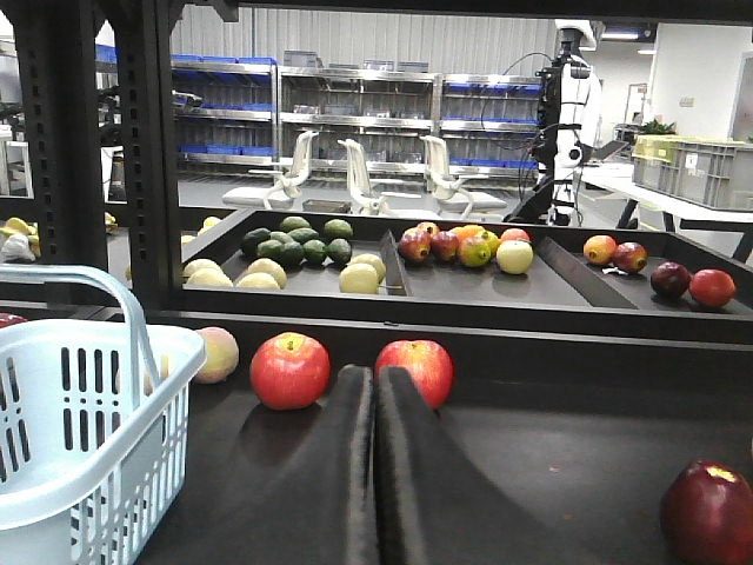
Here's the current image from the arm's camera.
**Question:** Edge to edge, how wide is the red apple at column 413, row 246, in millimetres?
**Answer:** 73 millimetres.

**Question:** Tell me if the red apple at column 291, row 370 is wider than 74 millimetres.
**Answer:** Yep.

